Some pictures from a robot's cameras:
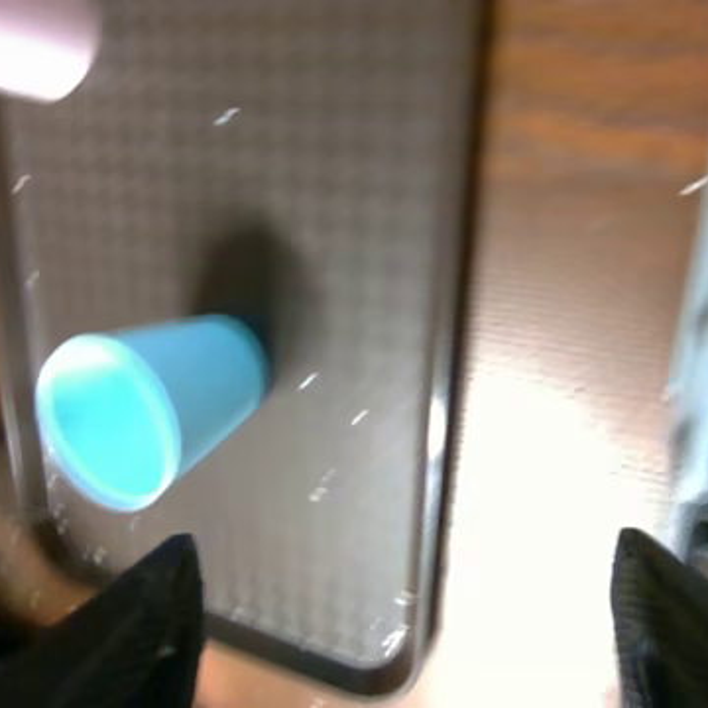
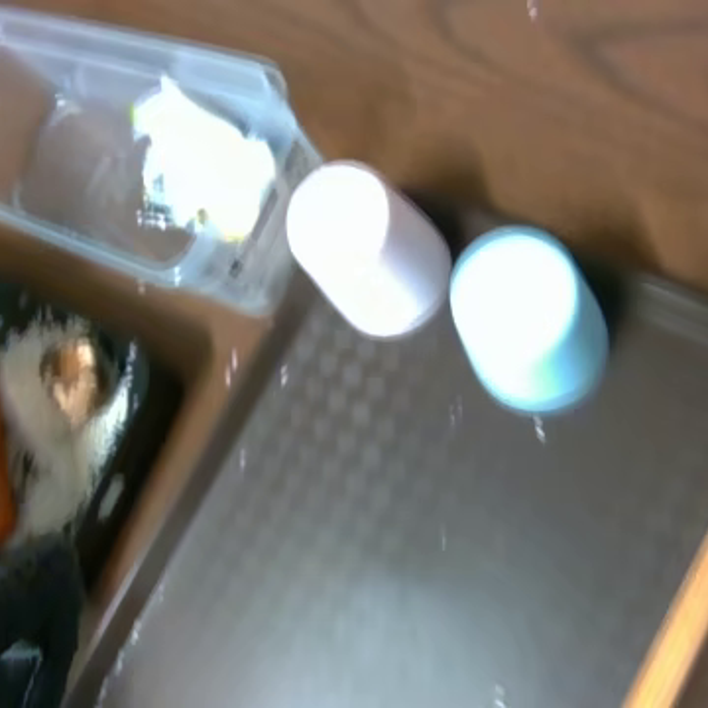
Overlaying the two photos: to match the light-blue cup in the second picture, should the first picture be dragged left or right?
Right
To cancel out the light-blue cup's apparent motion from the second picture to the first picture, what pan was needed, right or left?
Left
